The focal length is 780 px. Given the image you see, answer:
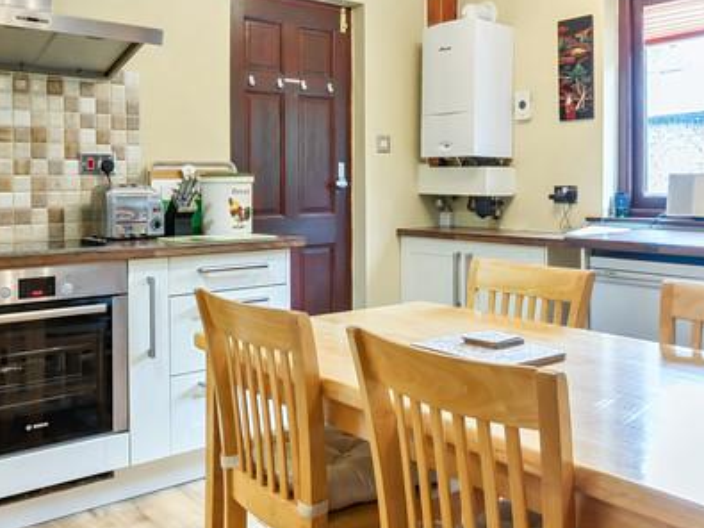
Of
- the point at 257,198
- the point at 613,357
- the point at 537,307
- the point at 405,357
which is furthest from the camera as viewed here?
the point at 257,198

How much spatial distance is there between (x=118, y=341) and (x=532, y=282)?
4.91 ft

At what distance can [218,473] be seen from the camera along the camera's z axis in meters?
1.96

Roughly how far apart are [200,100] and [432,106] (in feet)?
4.30

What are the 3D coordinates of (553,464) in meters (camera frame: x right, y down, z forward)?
(0.27, 0.27, 1.05)

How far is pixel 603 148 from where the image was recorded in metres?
3.72

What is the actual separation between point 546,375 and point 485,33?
10.8ft

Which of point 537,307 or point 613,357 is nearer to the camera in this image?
point 613,357

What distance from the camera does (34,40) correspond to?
285cm

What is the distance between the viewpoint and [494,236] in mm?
3604

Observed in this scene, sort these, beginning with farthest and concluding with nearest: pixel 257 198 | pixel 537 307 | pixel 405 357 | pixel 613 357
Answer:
pixel 257 198 → pixel 537 307 → pixel 613 357 → pixel 405 357

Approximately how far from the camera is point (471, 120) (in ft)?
13.1

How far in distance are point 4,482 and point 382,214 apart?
2.31m

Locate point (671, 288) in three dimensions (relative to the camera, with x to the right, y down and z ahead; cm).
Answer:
(78, 5, 186)

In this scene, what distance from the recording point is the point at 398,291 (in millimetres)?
4354

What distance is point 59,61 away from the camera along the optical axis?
3081mm

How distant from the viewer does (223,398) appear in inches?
73.5

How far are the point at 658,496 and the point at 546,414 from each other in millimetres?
173

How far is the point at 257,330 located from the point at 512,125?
9.62ft

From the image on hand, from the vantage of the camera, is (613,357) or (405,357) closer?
(405,357)

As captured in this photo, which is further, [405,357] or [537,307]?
[537,307]

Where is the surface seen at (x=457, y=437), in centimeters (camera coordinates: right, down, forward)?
(16, 26, 117)

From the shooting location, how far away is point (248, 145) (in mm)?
3819
